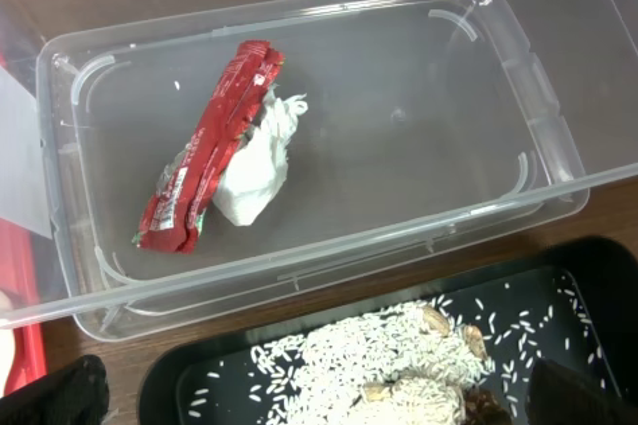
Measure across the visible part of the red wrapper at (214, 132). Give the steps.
Real span ≈ 13.1 cm
Endpoints: (158, 250), (259, 40)
Apparent span = √((259 − 158)² + (250 − 40)²) = 233 px
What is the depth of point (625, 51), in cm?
21.9
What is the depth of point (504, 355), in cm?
25.1
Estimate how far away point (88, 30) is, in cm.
27.4
